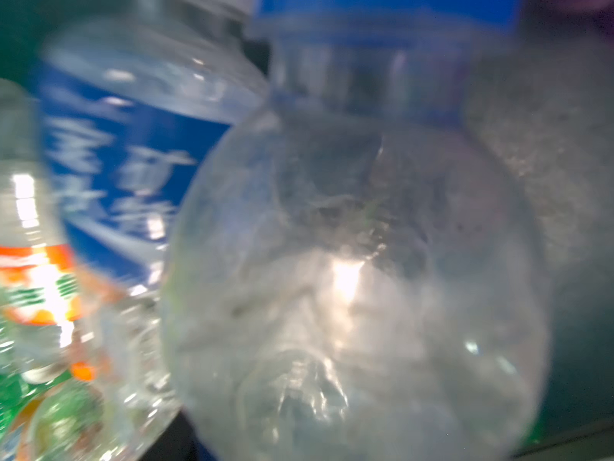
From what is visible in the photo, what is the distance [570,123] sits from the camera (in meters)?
0.072

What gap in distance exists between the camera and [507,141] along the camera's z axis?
7.9cm

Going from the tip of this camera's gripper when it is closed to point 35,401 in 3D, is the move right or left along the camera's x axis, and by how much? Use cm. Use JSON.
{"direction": "left", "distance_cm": 17.4}

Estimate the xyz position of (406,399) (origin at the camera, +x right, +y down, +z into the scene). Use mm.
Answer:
(28, 45, 78)

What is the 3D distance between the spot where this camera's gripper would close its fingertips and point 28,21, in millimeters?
186

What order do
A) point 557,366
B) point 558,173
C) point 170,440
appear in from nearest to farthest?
point 170,440 < point 558,173 < point 557,366

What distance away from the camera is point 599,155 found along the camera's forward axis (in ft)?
0.241

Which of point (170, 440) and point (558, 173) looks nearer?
point (170, 440)

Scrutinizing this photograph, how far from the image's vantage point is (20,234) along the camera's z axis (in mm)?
87

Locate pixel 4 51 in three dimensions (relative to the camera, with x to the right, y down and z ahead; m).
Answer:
(-0.161, -0.089, 0.125)

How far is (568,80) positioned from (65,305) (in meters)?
0.184

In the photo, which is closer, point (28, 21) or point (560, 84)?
point (560, 84)

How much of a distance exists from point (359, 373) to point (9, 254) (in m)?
0.126

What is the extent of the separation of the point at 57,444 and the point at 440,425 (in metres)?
0.212

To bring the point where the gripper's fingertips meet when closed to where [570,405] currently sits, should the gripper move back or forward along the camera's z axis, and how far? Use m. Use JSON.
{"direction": "forward", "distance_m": 0.018}

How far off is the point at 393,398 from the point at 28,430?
22.4 cm

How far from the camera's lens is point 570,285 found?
0.093 meters

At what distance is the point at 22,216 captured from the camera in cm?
8.5

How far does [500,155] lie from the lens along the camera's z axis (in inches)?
3.20

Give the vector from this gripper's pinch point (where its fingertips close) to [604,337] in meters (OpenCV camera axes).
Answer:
(0.109, -0.008, 0.001)

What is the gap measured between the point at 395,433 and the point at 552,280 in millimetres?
73

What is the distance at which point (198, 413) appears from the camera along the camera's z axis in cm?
6.3

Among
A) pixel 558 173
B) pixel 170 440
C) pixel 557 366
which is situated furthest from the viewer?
pixel 557 366

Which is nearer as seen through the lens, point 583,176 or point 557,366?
point 583,176

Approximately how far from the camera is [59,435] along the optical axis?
159 mm

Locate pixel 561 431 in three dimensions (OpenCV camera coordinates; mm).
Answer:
(110, 82, 123)
